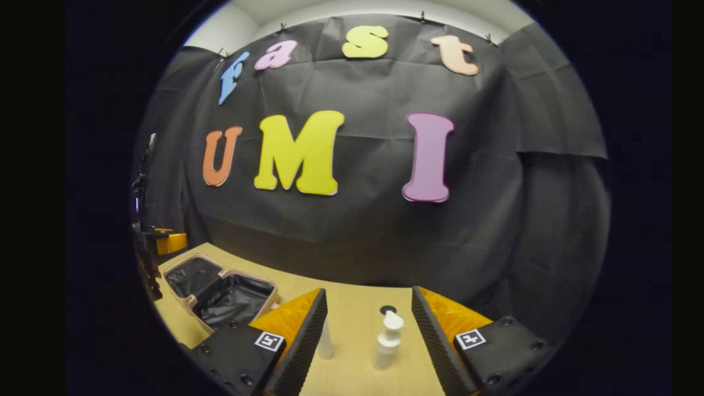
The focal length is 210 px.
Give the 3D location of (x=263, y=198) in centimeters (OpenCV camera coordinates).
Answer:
(-32.8, -0.7, 72.7)

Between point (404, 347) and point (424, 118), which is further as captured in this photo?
point (424, 118)

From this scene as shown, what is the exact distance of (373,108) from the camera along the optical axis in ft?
2.057

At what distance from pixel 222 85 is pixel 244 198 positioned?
25.88 inches

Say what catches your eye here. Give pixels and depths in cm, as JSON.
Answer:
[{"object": "white pump bottle", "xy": [386, 342], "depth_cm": 29.2}]

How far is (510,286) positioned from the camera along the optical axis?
0.595 meters

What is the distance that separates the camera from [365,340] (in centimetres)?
42.1

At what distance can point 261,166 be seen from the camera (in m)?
0.709

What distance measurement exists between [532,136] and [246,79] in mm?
1193

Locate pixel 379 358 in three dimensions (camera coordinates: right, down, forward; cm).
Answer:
(5.0, 36.6, 29.6)

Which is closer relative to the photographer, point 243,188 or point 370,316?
point 370,316

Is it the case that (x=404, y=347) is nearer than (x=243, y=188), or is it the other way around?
(x=404, y=347)

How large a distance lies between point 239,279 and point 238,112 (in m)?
0.734

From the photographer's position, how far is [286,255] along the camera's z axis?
0.741 meters

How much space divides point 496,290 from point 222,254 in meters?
1.253

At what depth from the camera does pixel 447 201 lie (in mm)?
632

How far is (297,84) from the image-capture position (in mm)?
655

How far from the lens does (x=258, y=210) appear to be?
0.735 m
